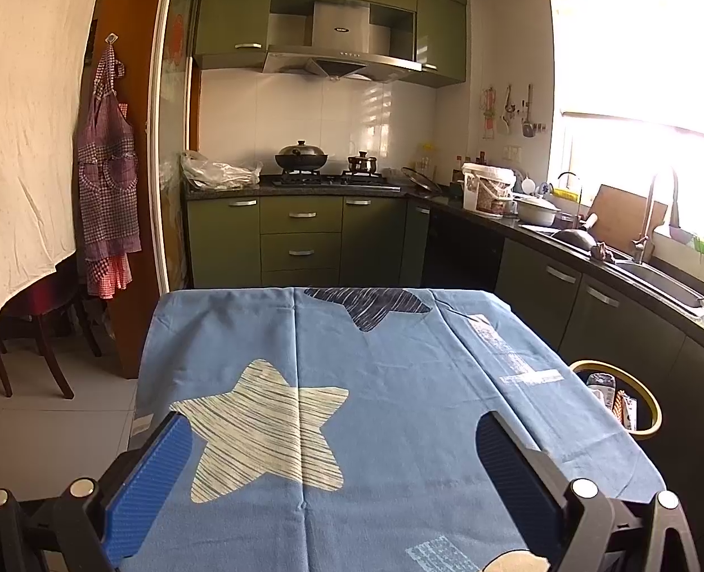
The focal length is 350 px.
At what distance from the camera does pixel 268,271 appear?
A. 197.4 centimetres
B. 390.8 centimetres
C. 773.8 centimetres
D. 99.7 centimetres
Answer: A
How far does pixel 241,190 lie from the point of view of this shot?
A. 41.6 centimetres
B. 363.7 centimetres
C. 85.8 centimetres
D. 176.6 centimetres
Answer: D
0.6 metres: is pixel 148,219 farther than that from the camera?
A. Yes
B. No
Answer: A
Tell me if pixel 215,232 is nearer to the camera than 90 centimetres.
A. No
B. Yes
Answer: A
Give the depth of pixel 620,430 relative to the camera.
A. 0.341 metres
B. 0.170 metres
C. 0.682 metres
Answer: A
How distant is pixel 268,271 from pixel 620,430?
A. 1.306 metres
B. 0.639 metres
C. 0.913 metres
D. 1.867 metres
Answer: D
